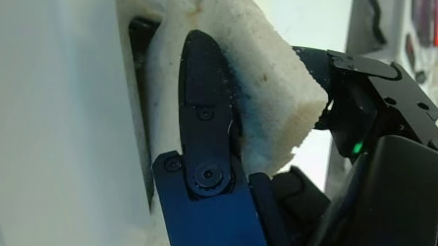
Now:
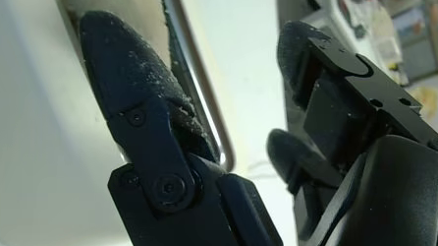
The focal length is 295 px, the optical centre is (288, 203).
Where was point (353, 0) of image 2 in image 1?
[421, 44]
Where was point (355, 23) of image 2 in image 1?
[417, 68]
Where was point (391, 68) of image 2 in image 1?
out of view
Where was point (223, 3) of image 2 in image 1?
[296, 40]
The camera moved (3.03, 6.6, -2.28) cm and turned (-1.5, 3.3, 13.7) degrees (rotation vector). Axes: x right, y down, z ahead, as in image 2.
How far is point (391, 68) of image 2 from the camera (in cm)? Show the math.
In image 1: out of view, so can't triangulate
Estimated depth: about 167.5 cm
